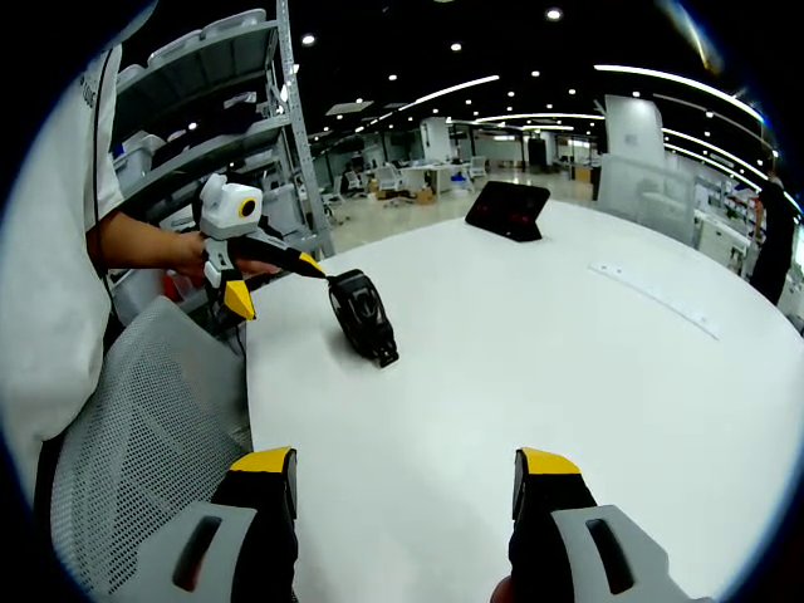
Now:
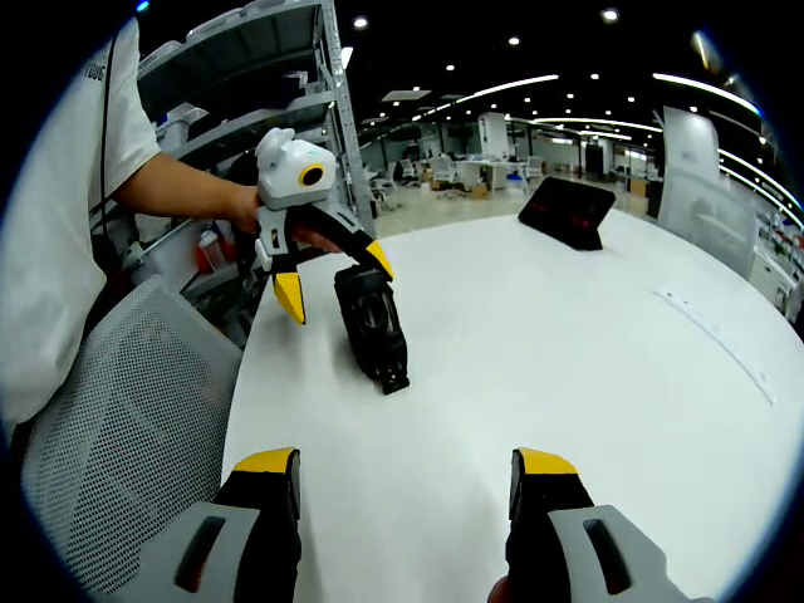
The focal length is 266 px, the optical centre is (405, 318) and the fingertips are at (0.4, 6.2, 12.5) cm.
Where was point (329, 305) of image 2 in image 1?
[316, 311]
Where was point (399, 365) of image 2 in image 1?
[389, 344]
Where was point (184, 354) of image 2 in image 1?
[193, 366]
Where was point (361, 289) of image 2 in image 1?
[355, 288]
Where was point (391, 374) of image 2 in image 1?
[384, 352]
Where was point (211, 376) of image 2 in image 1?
[221, 382]
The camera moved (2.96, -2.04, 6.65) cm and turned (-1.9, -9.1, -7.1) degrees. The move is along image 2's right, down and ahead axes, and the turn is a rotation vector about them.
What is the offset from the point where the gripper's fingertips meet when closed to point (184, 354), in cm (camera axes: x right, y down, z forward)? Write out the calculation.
Same point in image 1: (193, 366)
Lens distortion: too large to triangulate
Depth by eye ~ 21.0 cm
Right of the camera ~ -23.8 cm
Down from the camera ~ 3.9 cm
Offset = (right, down, depth) - fingertips = (-23.8, 3.9, 21.0) - (0.4, 6.2, 12.5) = (-24.2, -2.3, 8.5) cm
Between the fingers? no
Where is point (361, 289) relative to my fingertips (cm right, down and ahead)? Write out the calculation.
Same point in image 1: (355, 288)
Lens distortion: small
With the camera's turn undone = (355, 288) rotated by (1.9, 9.1, 7.1) degrees = (402, 276)
Shift in x = 402 - 361 = 41 px
Pixels from centre = 402 - 405 = -3 px
Depth = (focal length * move right - pixels from centre * move ahead) / shift = (266 * 2.96 - (-3) * 6.65) / 41 = (787.36 - (-19.95)) / 41 = 807.31 / 41 = 19.7 cm
Right of the camera ~ -3.4 cm
Down from the camera ~ -2.2 cm
Offset = (right, down, depth) - fingertips = (-3.4, -2.2, 19.7) - (0.4, 6.2, 12.5) = (-3.8, -8.4, 7.2) cm
Between the fingers? no
